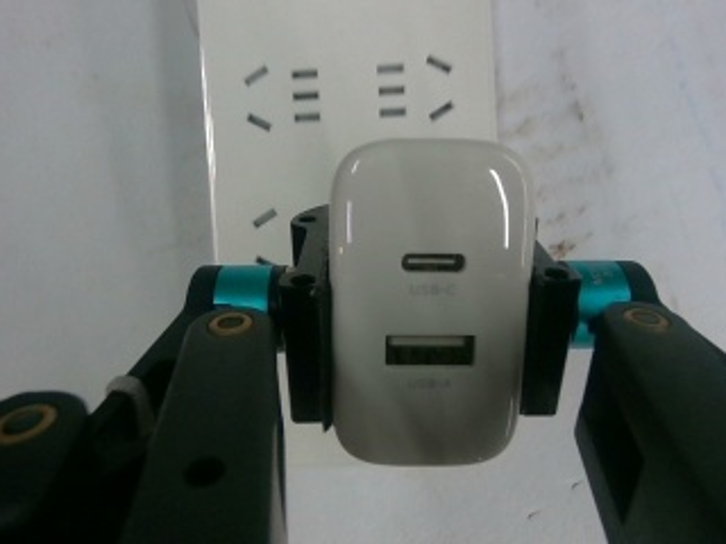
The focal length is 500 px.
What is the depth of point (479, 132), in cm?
14.4
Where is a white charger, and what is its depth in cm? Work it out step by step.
Location: (425, 300)
Edges: (432, 139), (432, 463)
Size in the image = 463 - 139 = 324 px
Real size ~ 5.9 cm
Depth = focal length * real size / size in the image = 500 * 5.9 / 324 = 9.1 cm
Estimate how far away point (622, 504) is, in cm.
6.6
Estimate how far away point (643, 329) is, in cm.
7.4
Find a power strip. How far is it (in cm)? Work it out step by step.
Location: (343, 69)
Edges: (207, 131), (495, 131)
Size in the image = 495 - 207 = 288 px
Real size ~ 8.5 cm
Depth = focal length * real size / size in the image = 500 * 8.5 / 288 = 14.8 cm
